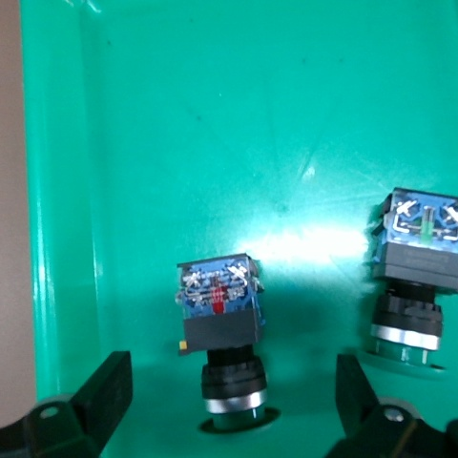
Which way should you move, and how far in each direction, so you point directly at the green tray at pixel (198,128) in inches?
left by 0.9 inches, up by 4.4 inches
Forward gap along the gripper's pointing direction between gripper tips and the green tray at pixel (198,128) in inches?
2.1 inches
